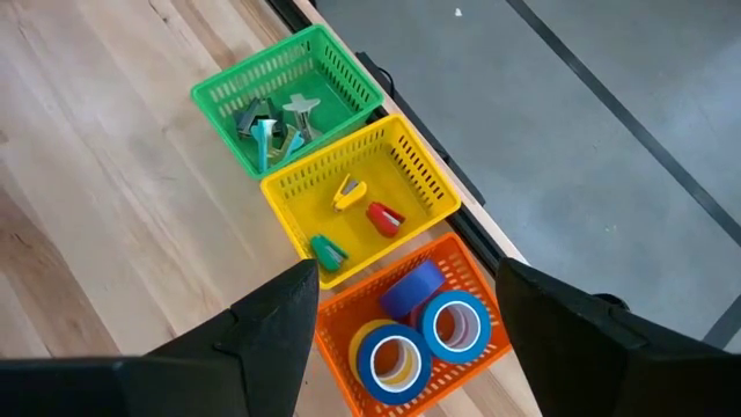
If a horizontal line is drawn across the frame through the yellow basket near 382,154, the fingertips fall below it.
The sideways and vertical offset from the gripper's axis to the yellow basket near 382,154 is 6 millimeters to the left and 34 millimeters down.
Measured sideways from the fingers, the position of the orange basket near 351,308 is 36 millimeters to the left.
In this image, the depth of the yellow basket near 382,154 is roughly 414 millimeters.
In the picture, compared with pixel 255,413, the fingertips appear higher.
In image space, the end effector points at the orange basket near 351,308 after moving down.
